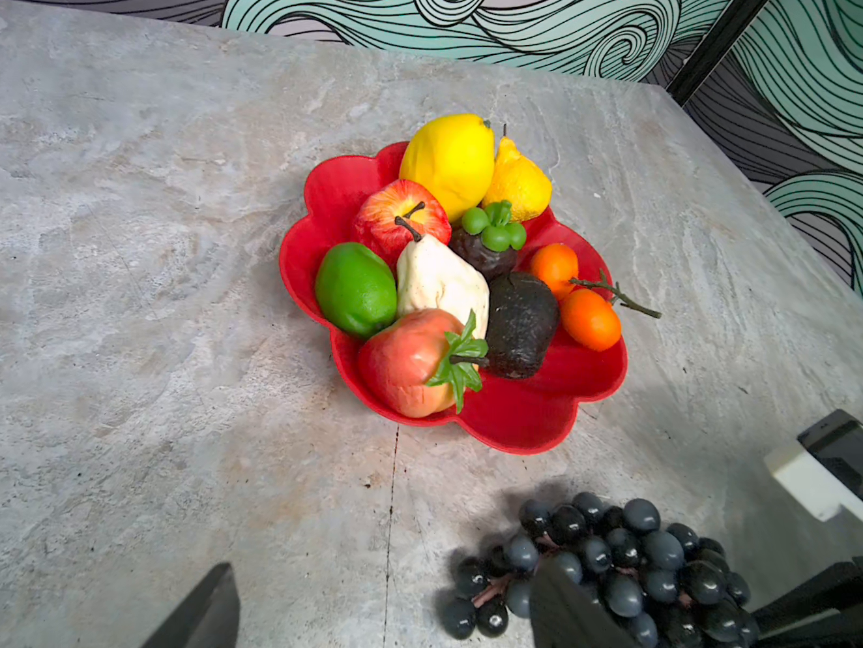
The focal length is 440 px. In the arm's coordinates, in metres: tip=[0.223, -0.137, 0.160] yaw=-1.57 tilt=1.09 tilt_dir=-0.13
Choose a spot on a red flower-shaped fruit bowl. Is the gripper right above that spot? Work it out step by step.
Red flower-shaped fruit bowl: at (521, 416)
Spot straight below the gripper: (302, 626)
Gap right in the image ≈ 0.123 m
Gap up in the image ≈ 0.103 m
Image right, in the arm's axes = (cos(yaw), sin(yaw)) = (cos(-1.57), sin(-1.57)) = (0.001, -1.000)
Image up, in the arm's axes = (-sin(yaw), cos(yaw)) = (1.000, 0.001)
Move = gap right × image right + gap up × image up = 0.123 × (0.001, -1.000) + 0.103 × (1.000, 0.001) = (0.103, -0.123) m
Goal = tip + move = (0.223, -0.137) + (0.103, -0.123) = (0.326, -0.260) m
Length of the move = √(0.103² + (-0.123)²) = 0.160 m
Lined up (within 0.02 m)? 0.160 ≥ 0.02, so no
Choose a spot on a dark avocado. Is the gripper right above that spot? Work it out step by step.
Dark avocado: at (521, 301)
Spot straight below the gripper: (302, 626)
Gap right in the image ≈ 0.126 m
Gap up in the image ≈ 0.173 m
Image right, in the arm's axes = (cos(yaw), sin(yaw)) = (cos(-1.57), sin(-1.57)) = (0.001, -1.000)
Image up, in the arm's axes = (-sin(yaw), cos(yaw)) = (1.000, 0.001)
Move = gap right × image right + gap up × image up = 0.126 × (0.001, -1.000) + 0.173 × (1.000, 0.001) = (0.173, -0.126) m
Goal = tip + move = (0.223, -0.137) + (0.173, -0.126) = (0.396, -0.263) m
Length of the move = √(0.173² + (-0.126)²) = 0.214 m
Lined up (within 0.02 m)? 0.214 ≥ 0.02, so no
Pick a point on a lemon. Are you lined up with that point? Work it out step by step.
Lemon: at (447, 160)
Spot straight below the gripper: (302, 626)
Gap right in the image ≈ 0.071 m
Gap up in the image ≈ 0.266 m
Image right, in the arm's axes = (cos(yaw), sin(yaw)) = (cos(-1.57), sin(-1.57)) = (0.001, -1.000)
Image up, in the arm's axes = (-sin(yaw), cos(yaw)) = (1.000, 0.001)
Move = gap right × image right + gap up × image up = 0.071 × (0.001, -1.000) + 0.266 × (1.000, 0.001) = (0.266, -0.071) m
Goal = tip + move = (0.223, -0.137) + (0.266, -0.071) = (0.489, -0.208) m
Length of the move = √(0.266² + (-0.071)²) = 0.275 m
Lined up (within 0.02 m)? 0.275 ≥ 0.02, so no
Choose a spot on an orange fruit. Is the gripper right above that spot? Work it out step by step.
Orange fruit: at (590, 320)
Spot straight below the gripper: (302, 626)
Gap right in the image ≈ 0.170 m
Gap up in the image ≈ 0.160 m
Image right, in the arm's axes = (cos(yaw), sin(yaw)) = (cos(-1.57), sin(-1.57)) = (0.001, -1.000)
Image up, in the arm's axes = (-sin(yaw), cos(yaw)) = (1.000, 0.001)
Move = gap right × image right + gap up × image up = 0.170 × (0.001, -1.000) + 0.160 × (1.000, 0.001) = (0.160, -0.170) m
Goal = tip + move = (0.223, -0.137) + (0.160, -0.170) = (0.383, -0.307) m
Length of the move = √(0.160² + (-0.170)²) = 0.233 m
Lined up (within 0.02 m)? 0.233 ≥ 0.02, so no
